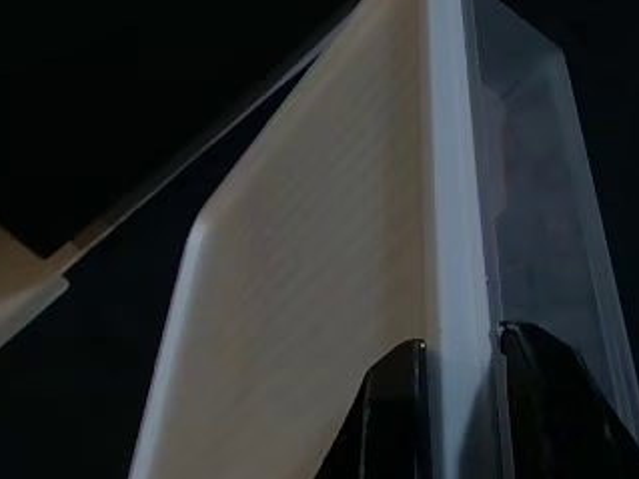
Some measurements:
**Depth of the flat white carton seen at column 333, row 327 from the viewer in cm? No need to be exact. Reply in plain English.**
Its depth is about 19 cm.

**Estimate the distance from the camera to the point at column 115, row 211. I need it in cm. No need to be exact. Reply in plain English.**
The point at column 115, row 211 sits about 77 cm away.

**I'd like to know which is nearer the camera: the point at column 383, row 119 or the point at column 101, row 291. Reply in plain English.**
The point at column 383, row 119 sits closer.

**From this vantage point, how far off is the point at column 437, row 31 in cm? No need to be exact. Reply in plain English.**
18 cm from the camera.

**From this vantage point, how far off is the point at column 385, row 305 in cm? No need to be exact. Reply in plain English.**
It's 16 cm away.

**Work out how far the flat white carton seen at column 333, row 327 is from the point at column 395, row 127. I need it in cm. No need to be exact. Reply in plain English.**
The distance is about 5 cm.

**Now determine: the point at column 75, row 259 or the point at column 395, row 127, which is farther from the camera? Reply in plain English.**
The point at column 75, row 259.

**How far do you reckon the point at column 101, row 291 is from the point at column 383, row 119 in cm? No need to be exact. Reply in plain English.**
approx 60 cm

